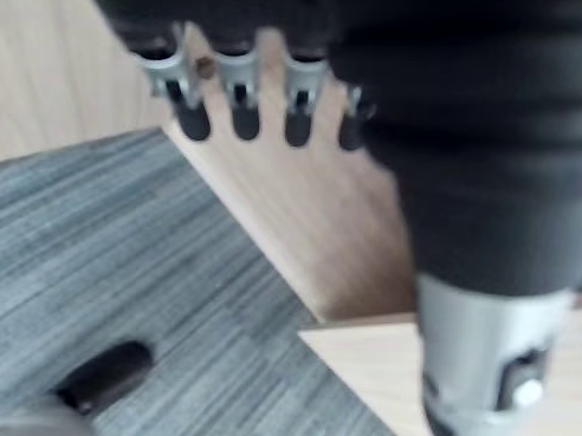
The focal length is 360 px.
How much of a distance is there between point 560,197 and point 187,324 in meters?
0.58

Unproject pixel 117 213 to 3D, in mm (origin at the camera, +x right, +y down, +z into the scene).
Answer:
(-269, -8, 559)

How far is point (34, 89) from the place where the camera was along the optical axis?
1.234 feet

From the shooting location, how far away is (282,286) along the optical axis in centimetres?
64.3

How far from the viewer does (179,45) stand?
10.0cm

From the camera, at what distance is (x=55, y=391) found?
0.46 m

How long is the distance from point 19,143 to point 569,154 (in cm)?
55.6

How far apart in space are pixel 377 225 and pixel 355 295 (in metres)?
0.15

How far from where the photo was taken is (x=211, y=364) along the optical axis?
555 mm

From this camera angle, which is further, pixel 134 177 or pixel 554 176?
pixel 134 177

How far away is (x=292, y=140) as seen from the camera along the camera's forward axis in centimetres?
16.2

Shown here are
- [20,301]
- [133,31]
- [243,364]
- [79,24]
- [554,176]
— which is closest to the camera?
[554,176]

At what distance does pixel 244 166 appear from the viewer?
0.60 meters

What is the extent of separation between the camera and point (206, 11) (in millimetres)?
65

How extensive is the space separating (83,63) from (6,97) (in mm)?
83

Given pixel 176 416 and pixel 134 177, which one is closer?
pixel 176 416

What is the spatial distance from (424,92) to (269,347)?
60.5 centimetres

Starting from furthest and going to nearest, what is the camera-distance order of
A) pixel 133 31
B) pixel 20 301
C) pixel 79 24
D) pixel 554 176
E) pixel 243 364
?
1. pixel 243 364
2. pixel 20 301
3. pixel 79 24
4. pixel 133 31
5. pixel 554 176

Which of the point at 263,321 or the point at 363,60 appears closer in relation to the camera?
the point at 363,60

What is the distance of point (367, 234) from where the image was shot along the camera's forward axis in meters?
0.68

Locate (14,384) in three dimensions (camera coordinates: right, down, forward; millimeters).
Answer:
(-346, 209, 452)

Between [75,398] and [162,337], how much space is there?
125mm

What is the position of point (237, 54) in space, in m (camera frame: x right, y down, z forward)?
(-0.017, -0.051, 0.111)
